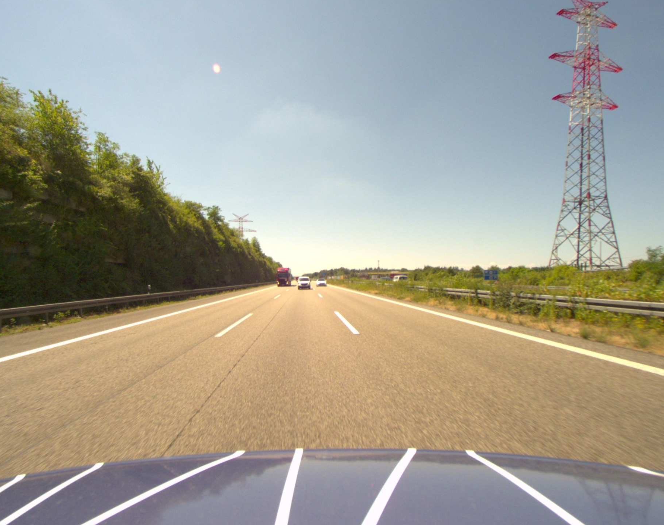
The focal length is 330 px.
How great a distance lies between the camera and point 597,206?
81.1 metres

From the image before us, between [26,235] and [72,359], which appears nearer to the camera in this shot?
[72,359]

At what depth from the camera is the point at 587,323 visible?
938 cm

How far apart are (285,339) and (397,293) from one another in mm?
18139

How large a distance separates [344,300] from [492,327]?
13753 mm

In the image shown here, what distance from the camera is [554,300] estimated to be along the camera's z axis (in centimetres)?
983

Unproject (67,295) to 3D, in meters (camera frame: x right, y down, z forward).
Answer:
(-13.48, 1.63, 15.45)

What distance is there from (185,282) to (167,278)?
7.88 meters

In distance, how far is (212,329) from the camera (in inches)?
425

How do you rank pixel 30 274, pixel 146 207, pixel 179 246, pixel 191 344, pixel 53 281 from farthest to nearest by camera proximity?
pixel 179 246
pixel 146 207
pixel 53 281
pixel 30 274
pixel 191 344

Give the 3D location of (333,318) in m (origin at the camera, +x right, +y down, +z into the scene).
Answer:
(-0.05, 2.29, 13.43)

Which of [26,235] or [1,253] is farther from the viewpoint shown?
[26,235]

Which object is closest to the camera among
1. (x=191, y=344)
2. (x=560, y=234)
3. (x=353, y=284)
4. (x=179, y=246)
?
(x=191, y=344)

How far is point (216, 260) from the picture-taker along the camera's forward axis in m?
47.6

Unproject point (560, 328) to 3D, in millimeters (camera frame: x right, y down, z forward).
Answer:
(6452, 1926, 10221)

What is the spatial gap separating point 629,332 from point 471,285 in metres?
8.92

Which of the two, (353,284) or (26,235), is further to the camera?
(353,284)

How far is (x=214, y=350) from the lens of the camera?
24.8ft

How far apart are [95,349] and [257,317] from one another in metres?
7.01

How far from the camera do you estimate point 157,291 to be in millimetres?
25458

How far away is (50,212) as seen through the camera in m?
16.5

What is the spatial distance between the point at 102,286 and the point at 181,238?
1769 cm

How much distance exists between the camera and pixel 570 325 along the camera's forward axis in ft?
30.9
